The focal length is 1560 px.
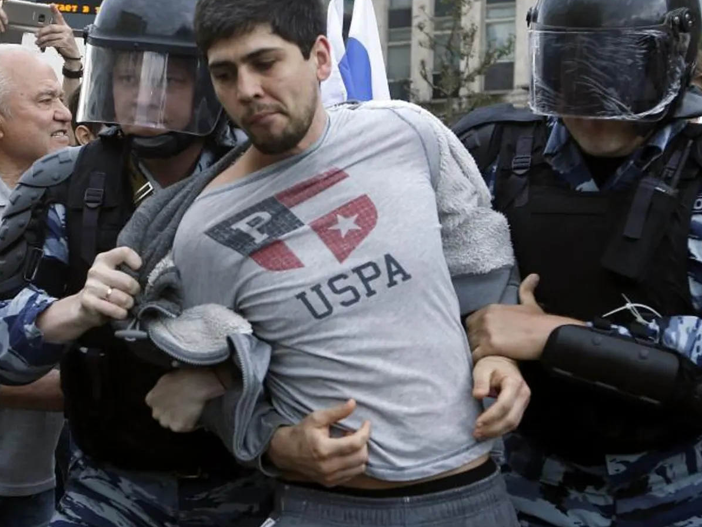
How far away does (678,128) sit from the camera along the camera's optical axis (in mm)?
3507

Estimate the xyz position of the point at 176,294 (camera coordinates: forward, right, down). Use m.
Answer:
(3.04, -0.34, 0.06)

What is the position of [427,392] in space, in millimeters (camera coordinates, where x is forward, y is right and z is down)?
(2929, 143, 242)

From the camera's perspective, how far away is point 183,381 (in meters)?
3.02

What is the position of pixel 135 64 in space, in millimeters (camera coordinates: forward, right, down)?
(3525, -488, -451)

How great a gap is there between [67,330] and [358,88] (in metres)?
4.17

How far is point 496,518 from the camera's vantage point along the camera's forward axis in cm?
303

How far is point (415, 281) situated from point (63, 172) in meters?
1.06

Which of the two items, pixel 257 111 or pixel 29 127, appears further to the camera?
pixel 29 127

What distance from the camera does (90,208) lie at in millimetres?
3517

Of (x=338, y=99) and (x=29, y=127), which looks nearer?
(x=29, y=127)

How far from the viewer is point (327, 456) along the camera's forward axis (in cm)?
283

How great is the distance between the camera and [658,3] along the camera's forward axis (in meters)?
3.45

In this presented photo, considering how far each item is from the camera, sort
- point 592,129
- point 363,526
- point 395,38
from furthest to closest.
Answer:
point 395,38
point 592,129
point 363,526

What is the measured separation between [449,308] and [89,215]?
0.94 meters

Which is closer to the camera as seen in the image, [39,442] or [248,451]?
[248,451]

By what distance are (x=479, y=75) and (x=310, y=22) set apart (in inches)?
1248

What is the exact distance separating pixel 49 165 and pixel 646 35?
4.60 feet

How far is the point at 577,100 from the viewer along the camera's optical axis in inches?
135

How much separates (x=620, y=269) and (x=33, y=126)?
1967 mm

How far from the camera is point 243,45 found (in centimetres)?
294

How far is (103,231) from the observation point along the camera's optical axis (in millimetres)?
3512

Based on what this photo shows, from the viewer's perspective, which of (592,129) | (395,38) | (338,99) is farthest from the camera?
(395,38)
